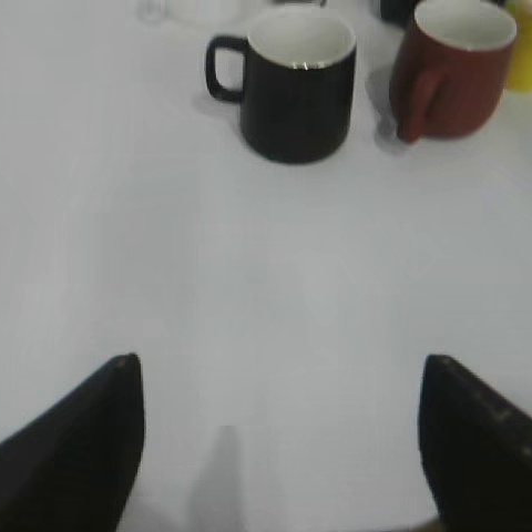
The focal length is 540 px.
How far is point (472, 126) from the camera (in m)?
0.444
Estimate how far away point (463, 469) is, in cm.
9.5
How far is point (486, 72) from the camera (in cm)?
40.7
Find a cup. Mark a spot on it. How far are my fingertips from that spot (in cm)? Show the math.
Where the fingertips would meet: at (279, 408), depth ≈ 12.0 cm
Cup: at (295, 96), depth ≈ 39.9 cm
Forward = object depth - fingertip depth = 39.9 - 12.0 = 27.9 cm
Right of the fingertips ≈ 1.8 cm
Down from the fingertips ≈ -14.5 cm
Straight-line distance = √(forward² + right² + down²) = √(27.9² + 1.8² + (-14.5)²) = 31.5 cm
